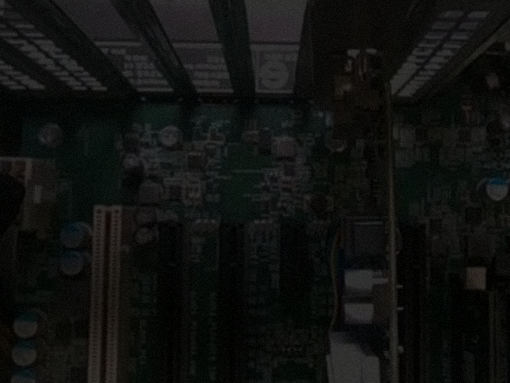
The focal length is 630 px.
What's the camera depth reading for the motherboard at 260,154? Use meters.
0.23
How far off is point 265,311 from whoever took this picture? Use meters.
0.22
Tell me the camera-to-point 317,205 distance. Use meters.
0.22
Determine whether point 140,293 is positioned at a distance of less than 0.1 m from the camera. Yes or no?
No
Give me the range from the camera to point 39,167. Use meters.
0.21
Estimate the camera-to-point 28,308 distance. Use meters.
0.22
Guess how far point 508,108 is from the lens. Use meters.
0.22
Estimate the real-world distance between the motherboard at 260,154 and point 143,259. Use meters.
0.05
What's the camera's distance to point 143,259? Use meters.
0.22
